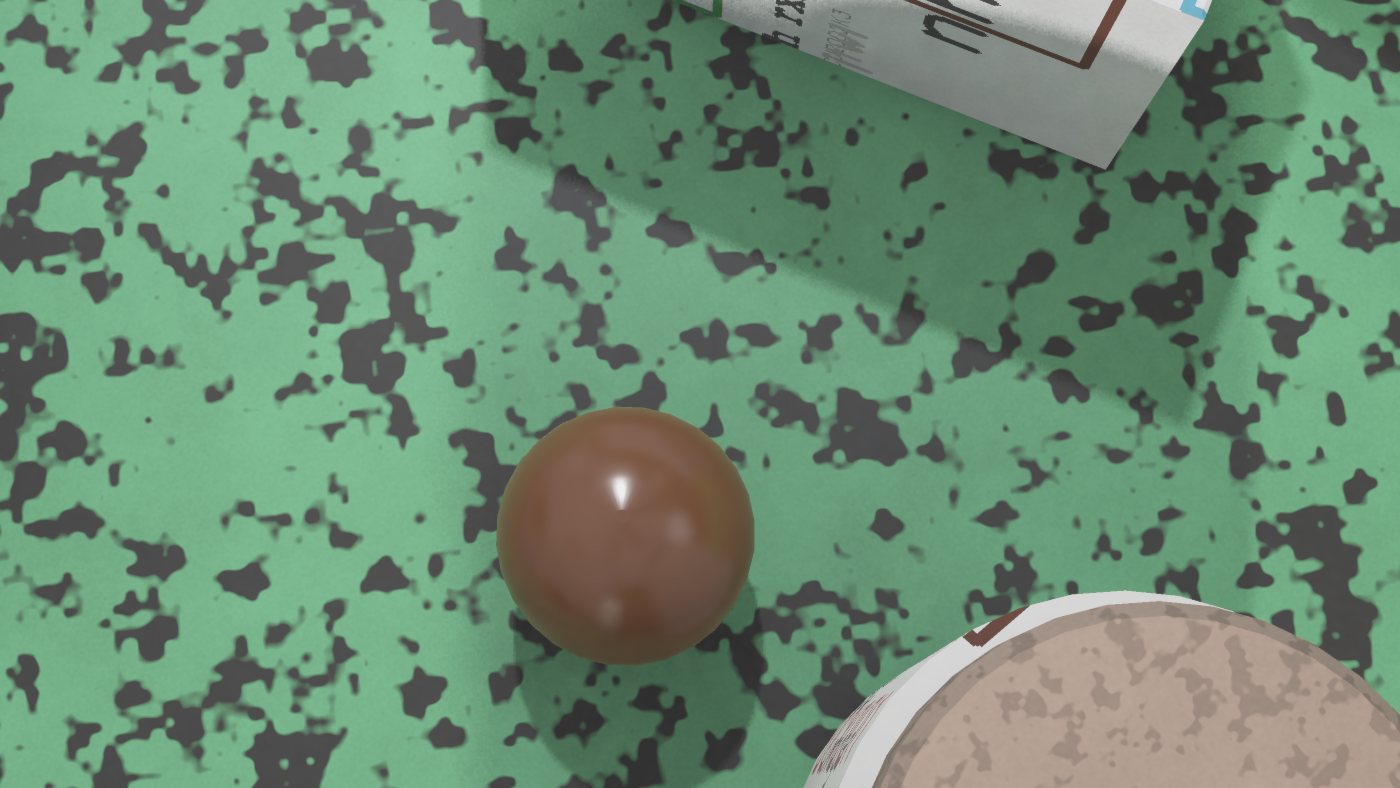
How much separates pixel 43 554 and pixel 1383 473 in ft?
0.783

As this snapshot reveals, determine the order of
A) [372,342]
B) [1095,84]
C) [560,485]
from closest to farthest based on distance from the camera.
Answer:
[560,485] → [1095,84] → [372,342]

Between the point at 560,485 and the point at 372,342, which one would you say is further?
the point at 372,342

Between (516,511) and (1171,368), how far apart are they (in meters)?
0.124

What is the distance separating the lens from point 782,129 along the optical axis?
1.170 ft

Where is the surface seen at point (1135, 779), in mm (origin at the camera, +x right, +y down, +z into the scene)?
(51, 46, 227)

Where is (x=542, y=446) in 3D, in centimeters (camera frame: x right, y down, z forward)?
(-2.6, 0.9, 31.1)

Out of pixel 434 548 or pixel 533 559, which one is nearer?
pixel 533 559

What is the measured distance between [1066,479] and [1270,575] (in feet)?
0.129

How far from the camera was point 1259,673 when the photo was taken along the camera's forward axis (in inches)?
9.04

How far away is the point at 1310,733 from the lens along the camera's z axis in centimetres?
22.8

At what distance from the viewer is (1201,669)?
0.230 meters

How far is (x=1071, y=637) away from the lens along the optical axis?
230 mm

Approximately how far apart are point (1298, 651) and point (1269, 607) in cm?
11.2

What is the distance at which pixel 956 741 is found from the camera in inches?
8.96

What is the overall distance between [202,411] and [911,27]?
0.143 meters

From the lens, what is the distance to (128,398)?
1.132 feet

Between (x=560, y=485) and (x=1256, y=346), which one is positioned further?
(x=1256, y=346)

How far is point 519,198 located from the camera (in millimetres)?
353

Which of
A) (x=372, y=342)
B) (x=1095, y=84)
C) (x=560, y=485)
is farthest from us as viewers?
(x=372, y=342)

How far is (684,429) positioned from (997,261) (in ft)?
0.248

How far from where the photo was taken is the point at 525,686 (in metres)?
0.335

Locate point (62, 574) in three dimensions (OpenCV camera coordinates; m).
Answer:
(-0.112, 0.032, 0.338)
